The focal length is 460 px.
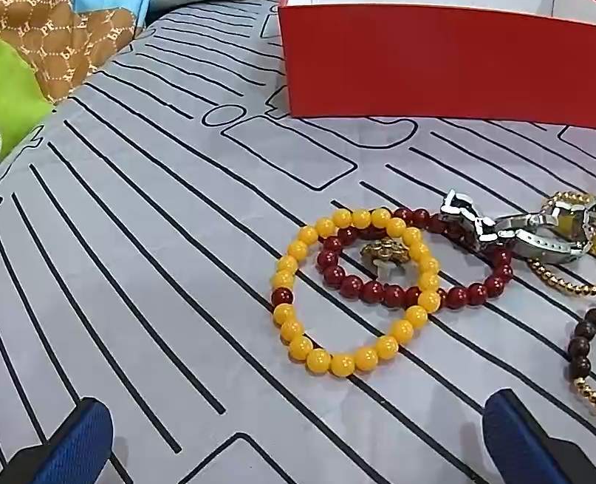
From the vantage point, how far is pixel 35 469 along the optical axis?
7.4cm

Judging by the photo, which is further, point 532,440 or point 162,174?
point 162,174

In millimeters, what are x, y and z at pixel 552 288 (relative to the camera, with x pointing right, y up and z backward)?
(97, -17, -153)

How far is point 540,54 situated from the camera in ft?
0.65

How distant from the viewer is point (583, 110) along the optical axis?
218 millimetres

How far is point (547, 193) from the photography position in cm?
19.0

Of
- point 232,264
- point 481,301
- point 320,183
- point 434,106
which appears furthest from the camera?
point 434,106

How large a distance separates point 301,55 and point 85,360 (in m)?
0.17

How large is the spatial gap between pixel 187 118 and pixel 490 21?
179mm

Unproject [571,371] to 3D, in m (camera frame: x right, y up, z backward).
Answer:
(0.090, -0.041, -0.124)

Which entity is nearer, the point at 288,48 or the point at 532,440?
the point at 532,440

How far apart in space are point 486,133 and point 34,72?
0.39m

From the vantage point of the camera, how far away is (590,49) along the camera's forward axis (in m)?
0.19

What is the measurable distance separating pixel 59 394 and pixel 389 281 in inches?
4.97

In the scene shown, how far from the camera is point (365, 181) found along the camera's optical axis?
20.4 cm

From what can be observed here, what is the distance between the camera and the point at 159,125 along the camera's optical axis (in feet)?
0.85

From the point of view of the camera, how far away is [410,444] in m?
0.12

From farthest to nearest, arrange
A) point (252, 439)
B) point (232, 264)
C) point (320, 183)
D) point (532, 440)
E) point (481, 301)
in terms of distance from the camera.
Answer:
1. point (320, 183)
2. point (232, 264)
3. point (481, 301)
4. point (252, 439)
5. point (532, 440)

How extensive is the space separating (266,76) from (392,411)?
23.7 cm

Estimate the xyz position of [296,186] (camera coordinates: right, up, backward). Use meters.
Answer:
(-0.001, 0.025, -0.205)

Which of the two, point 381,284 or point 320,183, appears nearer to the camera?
point 381,284

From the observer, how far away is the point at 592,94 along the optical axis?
0.21 meters

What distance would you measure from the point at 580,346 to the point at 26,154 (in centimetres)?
31.4
